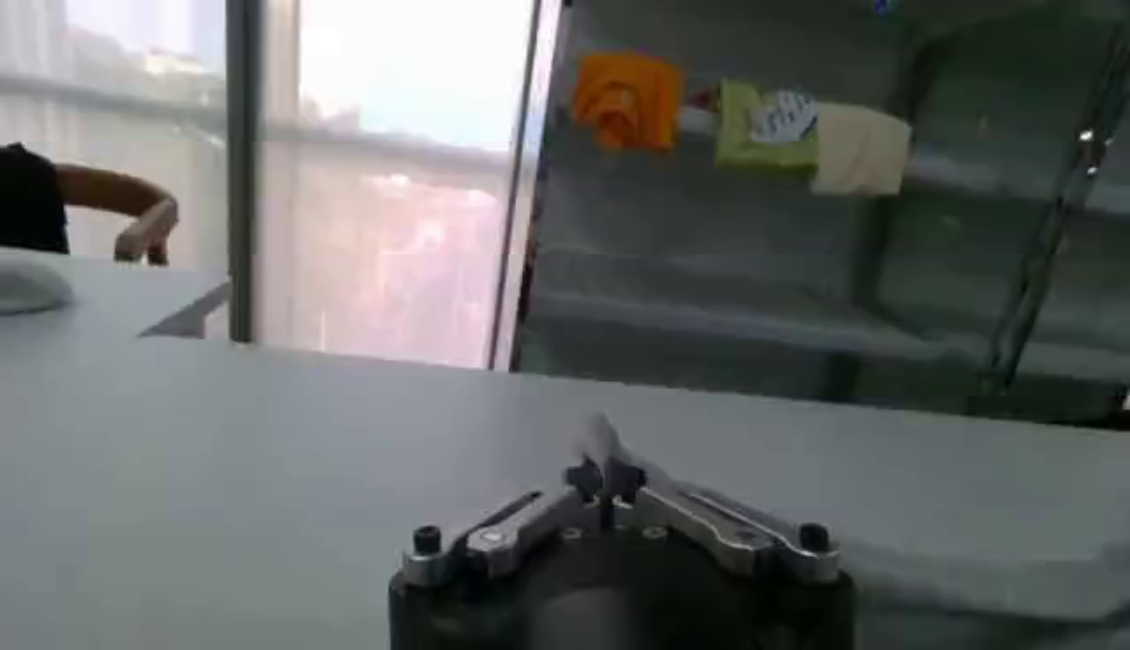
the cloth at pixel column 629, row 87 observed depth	97.0 cm
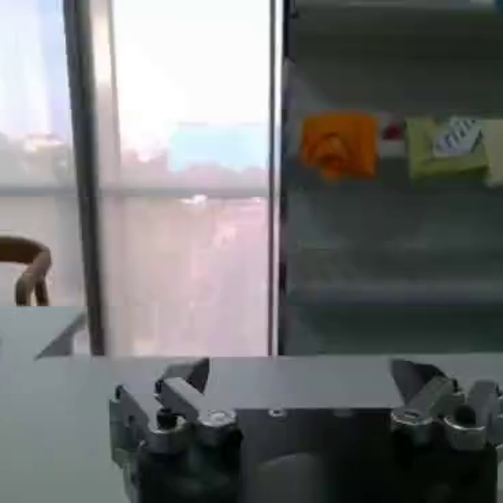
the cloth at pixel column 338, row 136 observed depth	106.1 cm
